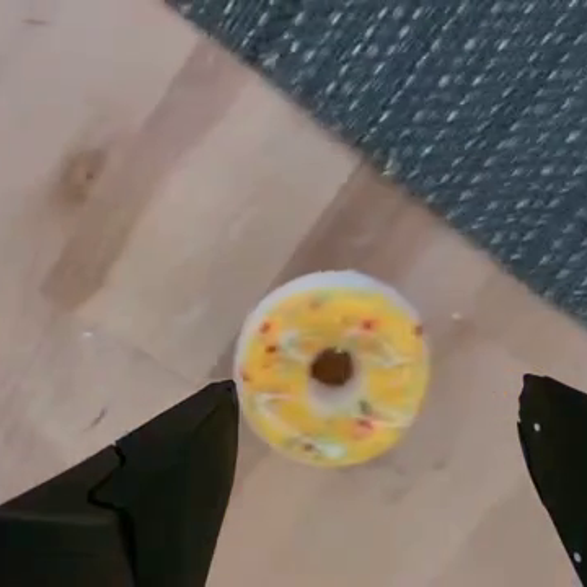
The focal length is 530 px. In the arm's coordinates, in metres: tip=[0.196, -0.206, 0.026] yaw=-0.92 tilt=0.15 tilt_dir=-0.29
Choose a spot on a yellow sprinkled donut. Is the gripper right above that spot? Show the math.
Yellow sprinkled donut: pixel (330, 356)
Where the gripper would land: (359, 360)
Error right in the image ≈ -0.007 m
Error up in the image ≈ 0.001 m
Image right, in the arm's axes = (cos(yaw), sin(yaw)) = (cos(-0.92), sin(-0.92)) = (0.606, -0.796)
Image up, in the arm's axes = (-sin(yaw), cos(yaw)) = (0.796, 0.606)
Move = error right × image right + error up × image up = -0.007 × (0.606, -0.796) + 0.001 × (0.796, 0.606) = (-0.003, 0.006) m
Target = tip + move = (0.196, -0.206) + (-0.003, 0.006) = (0.193, -0.200) m
Length of the move = √((-0.003)² + 0.006²) = 0.007 m
Lined up (within 0.02 m)? 0.007 < 0.02, so yes
